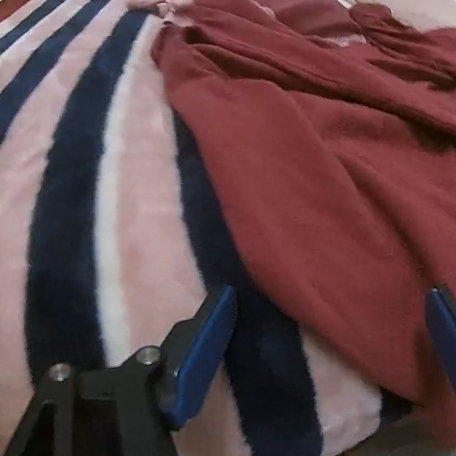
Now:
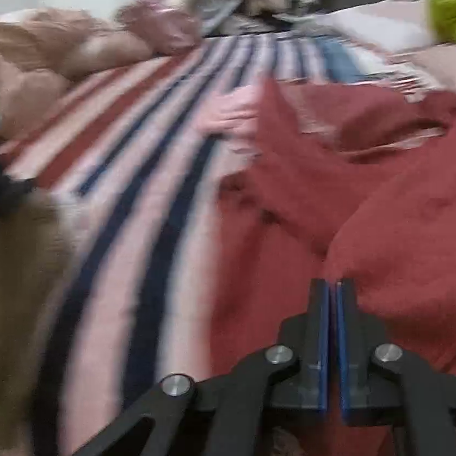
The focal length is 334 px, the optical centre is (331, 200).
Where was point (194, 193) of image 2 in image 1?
[125, 49]
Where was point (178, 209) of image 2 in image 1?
[108, 61]
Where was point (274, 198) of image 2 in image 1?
[223, 51]
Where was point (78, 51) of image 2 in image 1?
out of view
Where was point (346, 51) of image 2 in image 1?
out of view
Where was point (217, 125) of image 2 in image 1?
out of view
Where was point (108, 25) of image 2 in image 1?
out of view
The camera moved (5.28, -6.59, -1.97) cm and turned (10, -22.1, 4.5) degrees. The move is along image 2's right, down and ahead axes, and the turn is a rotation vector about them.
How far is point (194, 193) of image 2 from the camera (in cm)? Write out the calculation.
In image 1: (125, 49)
Lens distortion: too large to triangulate
Depth by eye ≈ 31.4 cm
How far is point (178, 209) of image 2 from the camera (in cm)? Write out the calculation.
In image 1: (108, 61)
Lens distortion: too large to triangulate
Depth by eye ≈ 29.1 cm
